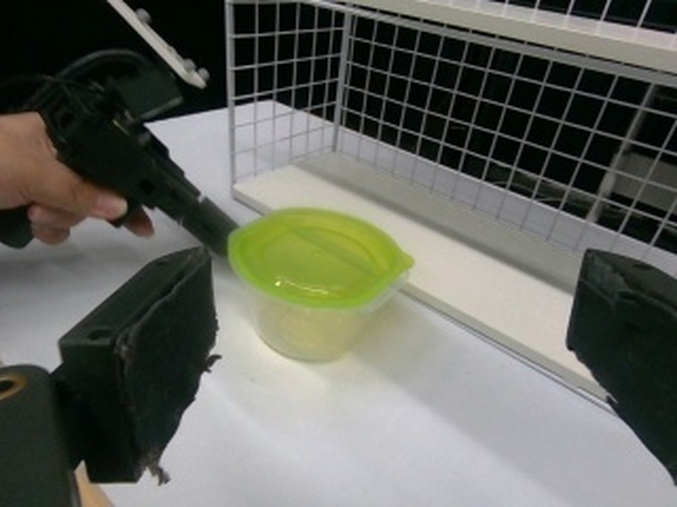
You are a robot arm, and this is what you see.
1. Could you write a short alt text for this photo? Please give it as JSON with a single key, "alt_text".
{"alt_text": "A lidded plastic container on a white surface beside a wire-mesh shelf, with a hand holding a black tool nearby and dark gripper jaws in the foreground."}
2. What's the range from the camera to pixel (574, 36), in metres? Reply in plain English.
Pixel (574, 36) lies at roughly 0.222 m from the camera.
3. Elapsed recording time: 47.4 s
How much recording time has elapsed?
47.4 seconds
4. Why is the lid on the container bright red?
The lid isn't red; it's a yellowish green.
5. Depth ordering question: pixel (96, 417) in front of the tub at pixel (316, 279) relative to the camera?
Yes.
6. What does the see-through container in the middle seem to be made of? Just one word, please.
Plastic
